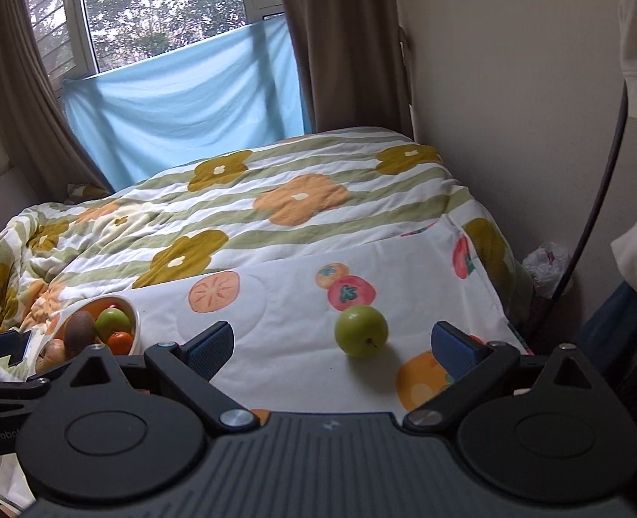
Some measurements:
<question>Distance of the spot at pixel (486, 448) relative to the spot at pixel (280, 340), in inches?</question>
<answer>The actual distance between the spot at pixel (280, 340) and the spot at pixel (486, 448) is close to 13.0 inches.</answer>
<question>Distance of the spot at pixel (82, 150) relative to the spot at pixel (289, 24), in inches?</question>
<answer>The actual distance between the spot at pixel (289, 24) and the spot at pixel (82, 150) is close to 50.0 inches.</answer>
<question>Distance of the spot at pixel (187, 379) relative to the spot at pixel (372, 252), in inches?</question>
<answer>The actual distance between the spot at pixel (372, 252) and the spot at pixel (187, 379) is close to 15.6 inches.</answer>
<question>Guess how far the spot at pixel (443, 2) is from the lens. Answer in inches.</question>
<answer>The depth of the spot at pixel (443, 2) is 31.1 inches.</answer>
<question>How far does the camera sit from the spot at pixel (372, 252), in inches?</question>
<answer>From the lens, the spot at pixel (372, 252) is about 17.7 inches away.</answer>
